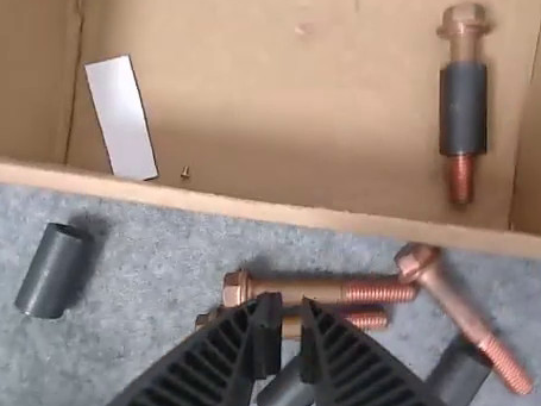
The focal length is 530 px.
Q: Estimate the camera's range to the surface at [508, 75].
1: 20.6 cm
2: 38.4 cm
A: 1
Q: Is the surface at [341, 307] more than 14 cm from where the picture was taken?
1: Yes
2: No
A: 1
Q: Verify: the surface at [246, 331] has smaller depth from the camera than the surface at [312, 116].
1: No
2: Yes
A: 2
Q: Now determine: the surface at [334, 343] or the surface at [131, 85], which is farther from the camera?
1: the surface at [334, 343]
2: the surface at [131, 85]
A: 2
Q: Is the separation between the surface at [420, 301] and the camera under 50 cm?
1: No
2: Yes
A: 2
